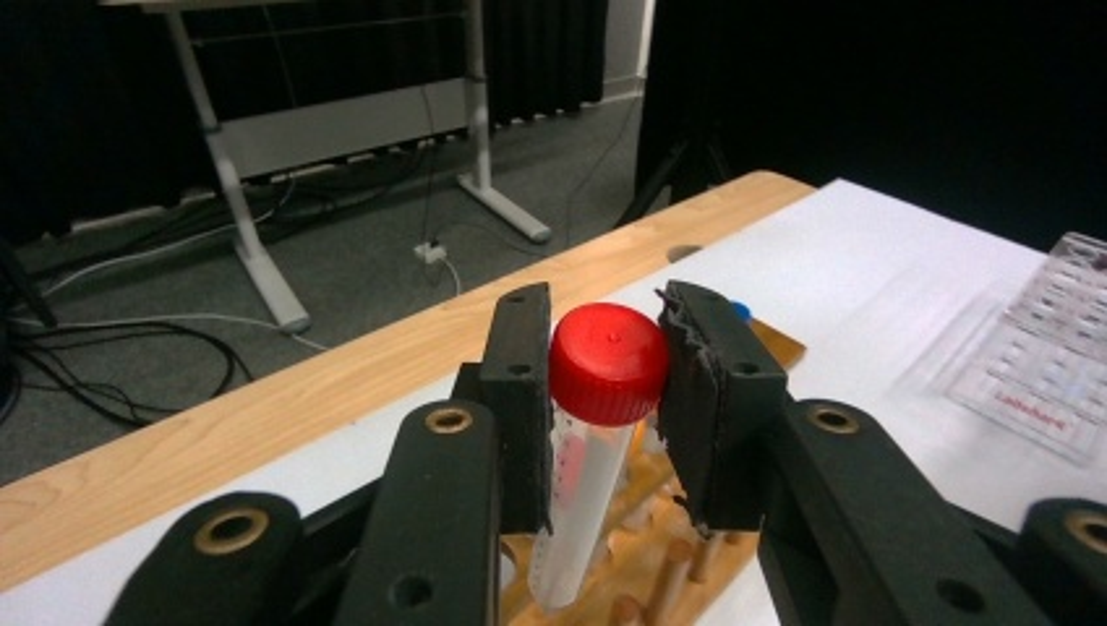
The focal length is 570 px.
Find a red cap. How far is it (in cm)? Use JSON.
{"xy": [609, 350], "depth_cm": 9.5}
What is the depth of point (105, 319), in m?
1.416
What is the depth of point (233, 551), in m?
0.053
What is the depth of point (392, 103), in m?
1.660
